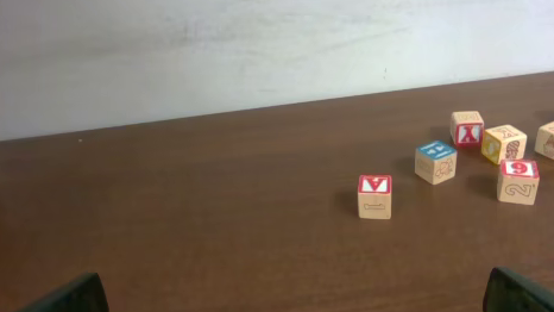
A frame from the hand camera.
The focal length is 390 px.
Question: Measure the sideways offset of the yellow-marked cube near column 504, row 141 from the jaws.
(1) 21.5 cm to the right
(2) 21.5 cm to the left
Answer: (1) 21.5 cm to the right

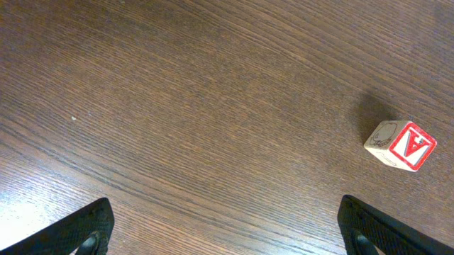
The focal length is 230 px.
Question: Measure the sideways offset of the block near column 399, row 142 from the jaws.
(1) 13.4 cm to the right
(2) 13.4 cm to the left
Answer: (1) 13.4 cm to the right

